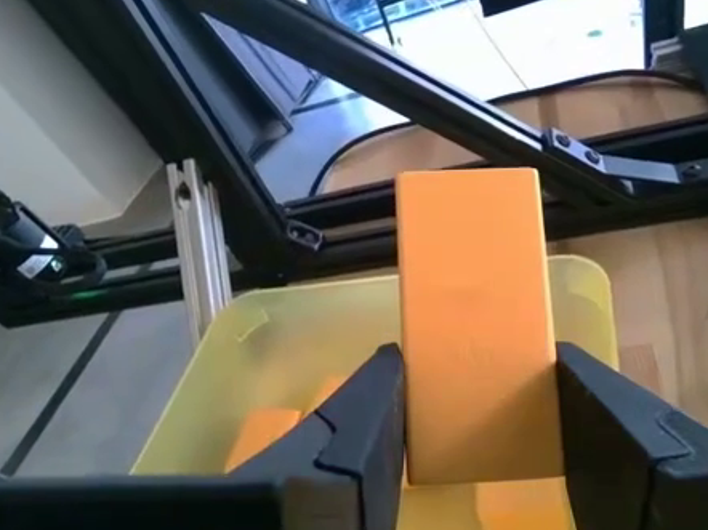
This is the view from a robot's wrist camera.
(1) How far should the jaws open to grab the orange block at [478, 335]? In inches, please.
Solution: 1.1
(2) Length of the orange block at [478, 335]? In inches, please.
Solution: 2.4
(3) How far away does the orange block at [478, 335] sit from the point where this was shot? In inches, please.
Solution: 3.9
